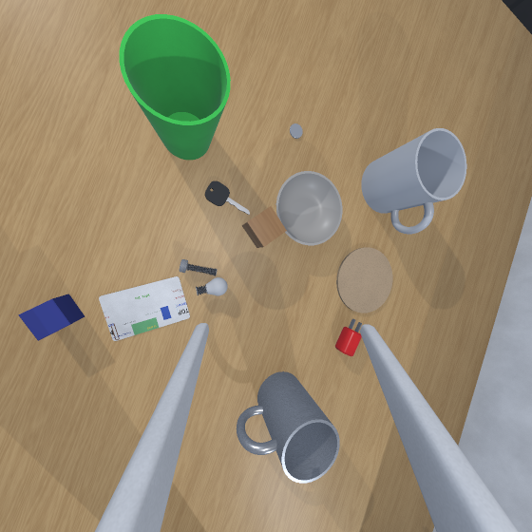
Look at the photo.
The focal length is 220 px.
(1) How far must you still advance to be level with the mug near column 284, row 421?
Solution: approximately 3 cm
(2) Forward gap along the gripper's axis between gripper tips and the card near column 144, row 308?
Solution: approximately 11 cm
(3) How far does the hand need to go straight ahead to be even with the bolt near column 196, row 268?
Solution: approximately 14 cm
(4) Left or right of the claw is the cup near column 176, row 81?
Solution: left
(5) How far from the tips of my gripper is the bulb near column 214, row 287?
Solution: approximately 16 cm
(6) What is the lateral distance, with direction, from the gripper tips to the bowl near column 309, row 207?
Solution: 5 cm right
